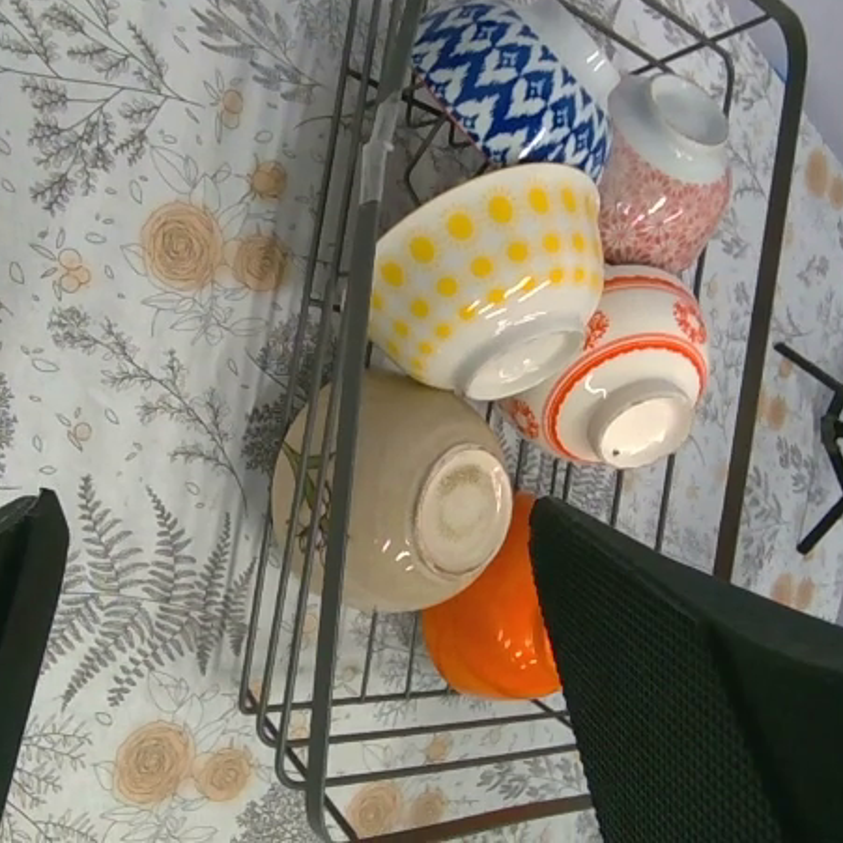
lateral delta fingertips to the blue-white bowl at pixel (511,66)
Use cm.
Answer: Right by 8.2 centimeters.
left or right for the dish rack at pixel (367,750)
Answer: Right.
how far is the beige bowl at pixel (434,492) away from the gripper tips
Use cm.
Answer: 19.6 centimeters.
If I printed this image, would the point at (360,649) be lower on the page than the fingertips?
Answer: Yes.
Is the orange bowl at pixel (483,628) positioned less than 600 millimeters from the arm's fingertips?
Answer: Yes.
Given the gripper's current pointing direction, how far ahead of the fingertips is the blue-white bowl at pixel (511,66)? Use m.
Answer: 0.215 meters.
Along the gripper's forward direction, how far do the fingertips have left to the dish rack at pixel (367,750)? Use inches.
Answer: 2.2 inches.
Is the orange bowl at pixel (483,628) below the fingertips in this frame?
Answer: Yes.
